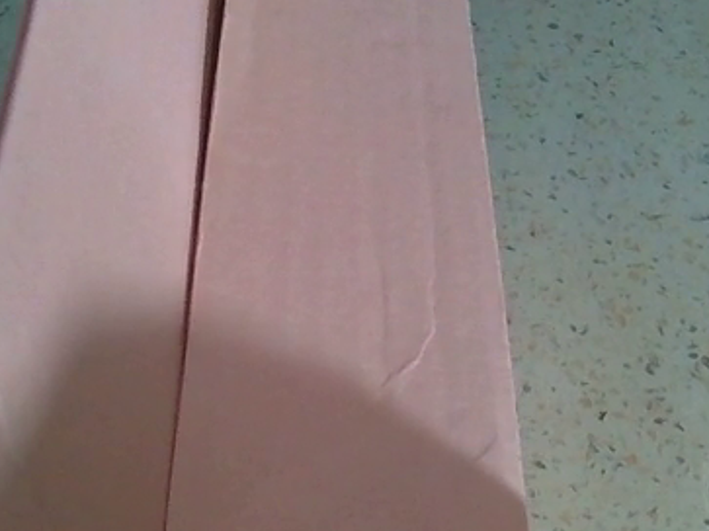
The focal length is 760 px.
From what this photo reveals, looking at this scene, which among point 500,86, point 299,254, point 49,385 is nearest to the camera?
point 49,385

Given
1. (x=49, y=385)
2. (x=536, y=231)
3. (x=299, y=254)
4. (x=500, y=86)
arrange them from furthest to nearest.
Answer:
(x=500, y=86), (x=536, y=231), (x=299, y=254), (x=49, y=385)

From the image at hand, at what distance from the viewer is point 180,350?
0.081 m

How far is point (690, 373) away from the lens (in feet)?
0.668

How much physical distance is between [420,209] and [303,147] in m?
0.017

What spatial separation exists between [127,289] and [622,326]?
0.167m

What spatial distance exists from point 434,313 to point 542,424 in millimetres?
117

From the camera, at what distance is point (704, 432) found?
0.194m

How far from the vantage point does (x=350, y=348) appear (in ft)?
0.278

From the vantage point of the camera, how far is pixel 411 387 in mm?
83

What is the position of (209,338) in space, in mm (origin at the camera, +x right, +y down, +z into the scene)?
(-16, 8, 82)

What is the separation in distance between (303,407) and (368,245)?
23 millimetres

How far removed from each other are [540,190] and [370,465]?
0.584 feet

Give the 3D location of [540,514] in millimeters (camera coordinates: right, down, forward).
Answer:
(45, 60, 181)

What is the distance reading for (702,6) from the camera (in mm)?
295

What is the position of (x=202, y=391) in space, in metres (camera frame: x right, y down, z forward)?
(-0.016, 0.013, 0.079)

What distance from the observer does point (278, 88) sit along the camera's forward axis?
103mm

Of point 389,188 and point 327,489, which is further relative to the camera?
point 389,188

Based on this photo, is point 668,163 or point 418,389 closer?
point 418,389

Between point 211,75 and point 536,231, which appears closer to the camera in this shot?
point 211,75

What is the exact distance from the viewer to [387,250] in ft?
0.305

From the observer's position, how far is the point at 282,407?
0.261ft

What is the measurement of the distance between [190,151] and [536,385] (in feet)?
0.442
